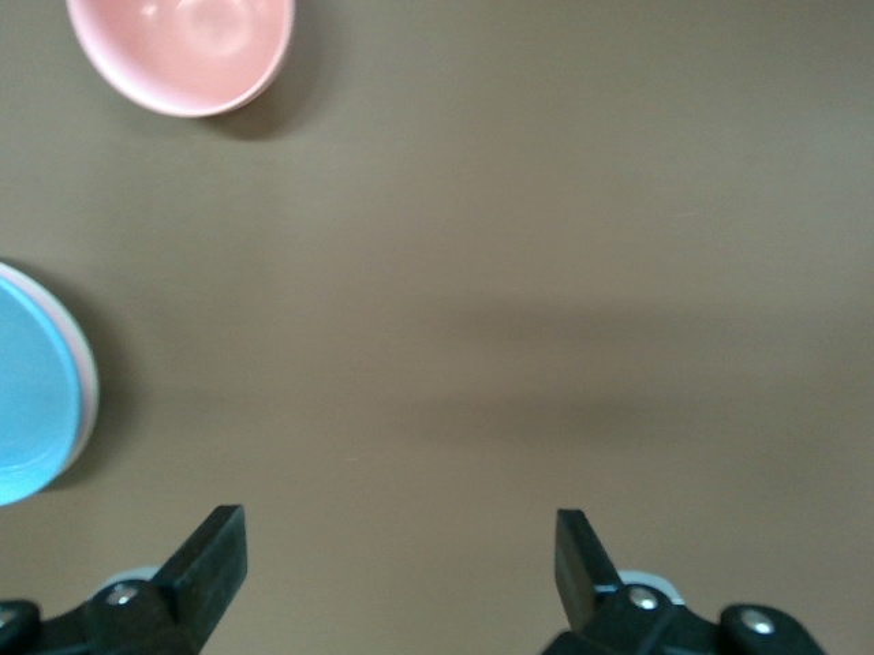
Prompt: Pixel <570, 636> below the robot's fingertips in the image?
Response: Yes

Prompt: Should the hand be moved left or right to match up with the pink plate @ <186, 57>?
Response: Left

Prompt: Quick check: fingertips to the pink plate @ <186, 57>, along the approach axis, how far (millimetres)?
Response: Roughly 241 mm

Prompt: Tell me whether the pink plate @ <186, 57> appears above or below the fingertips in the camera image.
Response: Above

